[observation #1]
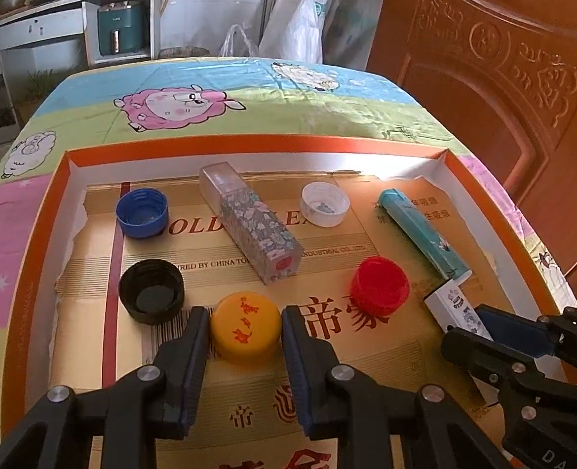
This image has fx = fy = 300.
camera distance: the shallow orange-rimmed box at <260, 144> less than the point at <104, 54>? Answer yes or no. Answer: yes
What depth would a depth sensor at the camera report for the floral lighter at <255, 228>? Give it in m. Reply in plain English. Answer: It's roughly 0.146m from the lens.
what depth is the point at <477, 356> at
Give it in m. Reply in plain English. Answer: It's about 0.117m away.
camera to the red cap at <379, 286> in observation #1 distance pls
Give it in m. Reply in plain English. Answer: 0.145m.
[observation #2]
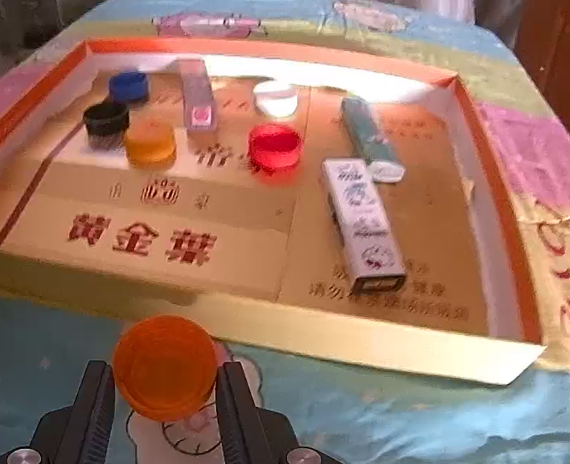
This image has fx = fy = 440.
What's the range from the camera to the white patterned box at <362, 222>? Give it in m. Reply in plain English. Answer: Somewhere near 0.211m.
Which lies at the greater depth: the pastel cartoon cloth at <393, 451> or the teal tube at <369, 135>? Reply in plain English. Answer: The teal tube is further.
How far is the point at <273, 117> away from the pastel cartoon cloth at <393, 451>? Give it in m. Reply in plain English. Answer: roughly 0.219m
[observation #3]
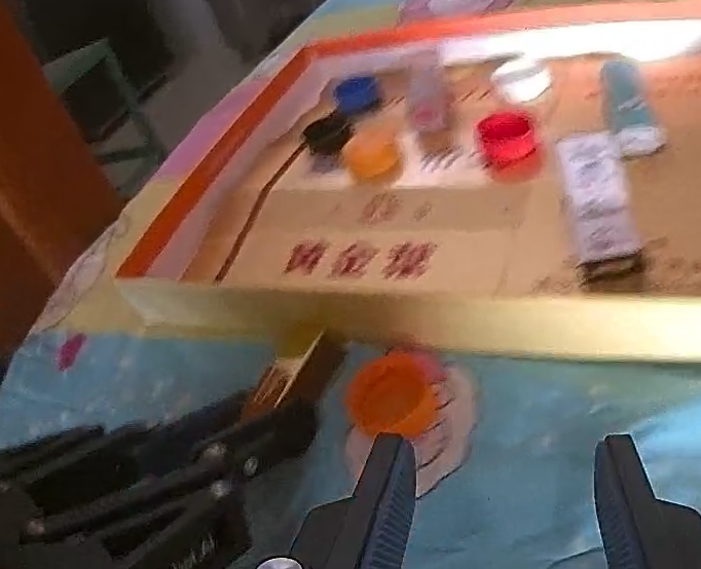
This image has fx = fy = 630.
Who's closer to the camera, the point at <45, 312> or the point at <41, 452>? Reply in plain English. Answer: Going with the point at <41, 452>.
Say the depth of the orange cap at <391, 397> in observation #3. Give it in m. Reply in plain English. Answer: Its depth is about 0.220m.
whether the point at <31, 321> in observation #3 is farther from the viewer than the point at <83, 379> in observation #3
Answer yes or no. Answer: yes
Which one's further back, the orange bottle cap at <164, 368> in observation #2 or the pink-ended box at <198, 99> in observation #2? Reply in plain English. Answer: The pink-ended box, by depth.
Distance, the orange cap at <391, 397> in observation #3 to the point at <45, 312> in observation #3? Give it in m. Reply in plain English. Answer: approx 0.264m
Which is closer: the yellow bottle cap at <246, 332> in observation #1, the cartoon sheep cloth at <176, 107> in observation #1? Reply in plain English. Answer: The yellow bottle cap, I think.
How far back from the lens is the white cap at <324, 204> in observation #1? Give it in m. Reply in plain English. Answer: I'd say 0.183m.
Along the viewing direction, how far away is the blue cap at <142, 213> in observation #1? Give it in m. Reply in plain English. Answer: About 0.157m.
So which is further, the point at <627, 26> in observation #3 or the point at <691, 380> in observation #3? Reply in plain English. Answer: The point at <627, 26> in observation #3 sits farther back.
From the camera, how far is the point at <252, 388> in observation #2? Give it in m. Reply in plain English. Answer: Close to 0.163m.
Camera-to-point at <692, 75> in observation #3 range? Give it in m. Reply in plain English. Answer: Roughly 0.294m.
